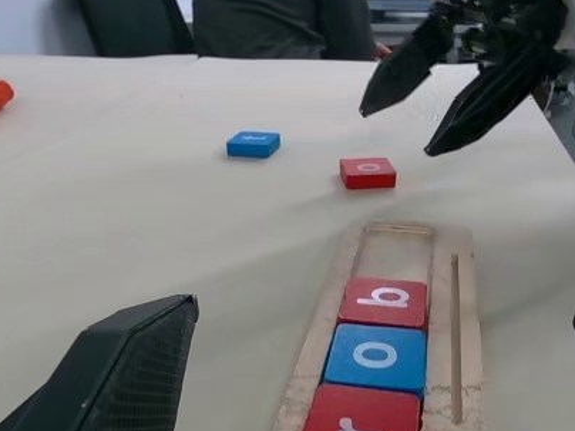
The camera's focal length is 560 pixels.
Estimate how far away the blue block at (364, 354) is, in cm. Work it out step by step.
Actual span: about 3.1 cm
Endpoints: (331, 349), (425, 365)
Span in the image = sqrt((425 - 331)^2 + (365 - 349)^2) = 95 px
Distance = focal length * actual span / span in the image = 560 * 3.1 / 95 = 18.3 cm
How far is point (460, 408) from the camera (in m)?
0.168
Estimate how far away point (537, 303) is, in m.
0.240
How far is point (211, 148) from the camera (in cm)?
41.1
